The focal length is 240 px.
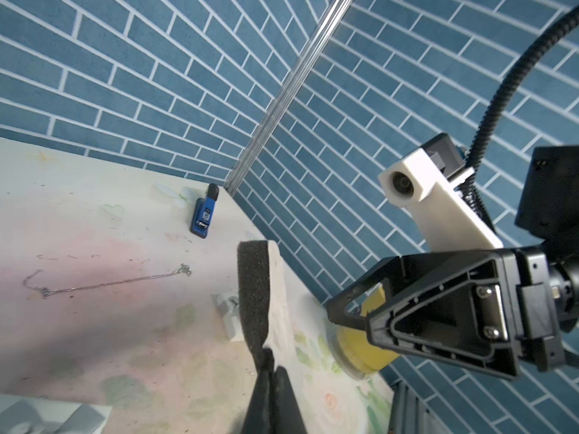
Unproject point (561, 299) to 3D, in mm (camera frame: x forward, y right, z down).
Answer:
(139, 145, 42)

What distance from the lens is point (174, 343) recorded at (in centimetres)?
28.6

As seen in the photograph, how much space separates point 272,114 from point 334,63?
21.1 centimetres

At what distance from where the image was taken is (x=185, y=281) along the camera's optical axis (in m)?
0.37

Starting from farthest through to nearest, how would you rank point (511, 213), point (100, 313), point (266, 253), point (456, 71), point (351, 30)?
point (351, 30)
point (456, 71)
point (511, 213)
point (100, 313)
point (266, 253)

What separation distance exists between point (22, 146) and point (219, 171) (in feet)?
1.50

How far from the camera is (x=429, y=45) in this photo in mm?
600

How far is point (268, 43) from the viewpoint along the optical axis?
623 mm

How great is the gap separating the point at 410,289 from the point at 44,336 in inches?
12.56

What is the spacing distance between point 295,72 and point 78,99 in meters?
0.53

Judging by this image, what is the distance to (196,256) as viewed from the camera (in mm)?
433

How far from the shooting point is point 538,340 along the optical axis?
12.9 centimetres

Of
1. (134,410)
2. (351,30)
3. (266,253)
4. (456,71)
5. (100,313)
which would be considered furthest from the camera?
(351,30)

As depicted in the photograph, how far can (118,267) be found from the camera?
31.4 cm

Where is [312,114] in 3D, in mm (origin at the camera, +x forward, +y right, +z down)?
(725, 63, -272)

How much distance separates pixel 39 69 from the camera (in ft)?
1.18

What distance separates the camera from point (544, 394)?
0.49 meters

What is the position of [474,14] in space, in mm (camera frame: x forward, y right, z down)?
(564, 380, -391)

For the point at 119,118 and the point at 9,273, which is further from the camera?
the point at 119,118

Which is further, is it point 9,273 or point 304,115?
point 304,115

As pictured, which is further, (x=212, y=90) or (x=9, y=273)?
(x=212, y=90)

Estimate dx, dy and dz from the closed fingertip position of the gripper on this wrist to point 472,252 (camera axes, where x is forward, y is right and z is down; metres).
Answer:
(0.059, 0.114, -0.036)

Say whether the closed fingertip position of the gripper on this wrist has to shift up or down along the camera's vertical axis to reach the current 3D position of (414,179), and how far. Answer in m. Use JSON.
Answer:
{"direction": "up", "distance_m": 0.079}

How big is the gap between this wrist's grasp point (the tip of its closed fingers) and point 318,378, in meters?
0.39

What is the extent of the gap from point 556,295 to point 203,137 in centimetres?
68.2

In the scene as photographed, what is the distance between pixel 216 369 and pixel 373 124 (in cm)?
61.4

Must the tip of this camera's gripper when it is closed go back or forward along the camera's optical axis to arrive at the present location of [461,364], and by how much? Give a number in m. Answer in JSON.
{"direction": "forward", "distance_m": 0.044}
